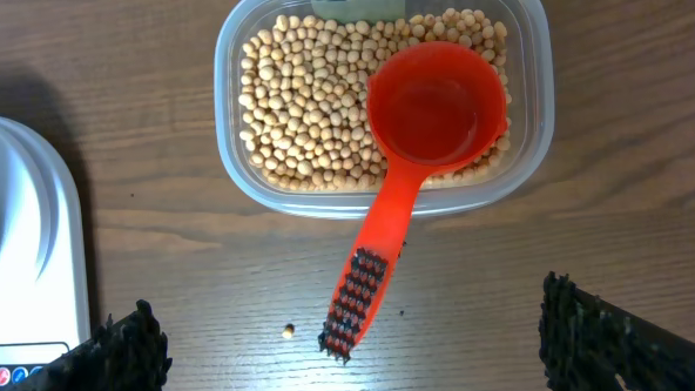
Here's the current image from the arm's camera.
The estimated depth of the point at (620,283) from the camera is 238 mm.
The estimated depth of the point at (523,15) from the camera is 178 mm.
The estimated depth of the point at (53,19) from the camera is 274 mm.
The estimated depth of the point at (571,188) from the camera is 241 mm.
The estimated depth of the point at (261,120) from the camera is 198 mm.
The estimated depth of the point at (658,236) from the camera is 236 mm.
